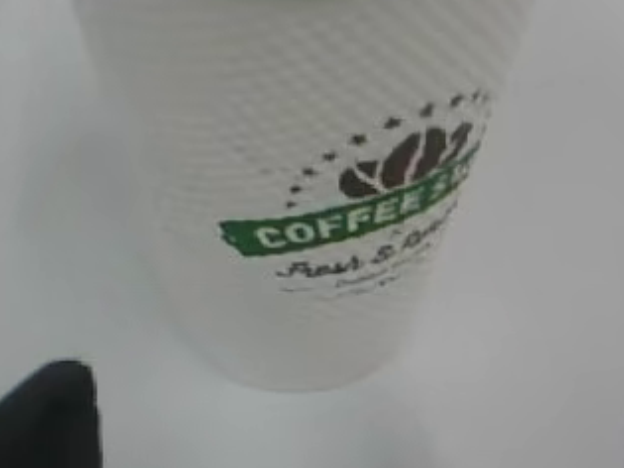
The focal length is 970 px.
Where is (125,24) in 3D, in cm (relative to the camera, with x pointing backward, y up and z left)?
(-13.7, 3.0, 2.6)

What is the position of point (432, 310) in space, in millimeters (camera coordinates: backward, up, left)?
(-236, -18, -29)

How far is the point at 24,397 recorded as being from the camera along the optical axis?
104mm

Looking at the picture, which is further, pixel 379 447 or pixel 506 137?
pixel 506 137

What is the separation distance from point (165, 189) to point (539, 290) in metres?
0.110

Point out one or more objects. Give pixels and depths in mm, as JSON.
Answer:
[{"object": "white paper cup", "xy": [313, 70], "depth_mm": 136}]

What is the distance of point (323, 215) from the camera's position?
16.7cm

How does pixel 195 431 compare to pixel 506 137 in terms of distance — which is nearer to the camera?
pixel 195 431

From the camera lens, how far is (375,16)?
5.09 inches

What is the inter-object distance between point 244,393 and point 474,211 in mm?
81

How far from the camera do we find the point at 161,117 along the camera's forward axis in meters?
0.152

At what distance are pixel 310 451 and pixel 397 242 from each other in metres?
0.054

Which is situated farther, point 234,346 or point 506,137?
point 506,137

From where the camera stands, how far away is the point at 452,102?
0.507 ft

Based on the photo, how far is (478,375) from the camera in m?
0.223

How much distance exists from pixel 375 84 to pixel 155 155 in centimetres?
4.2

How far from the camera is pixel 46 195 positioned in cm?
25.8

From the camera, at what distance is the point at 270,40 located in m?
0.131
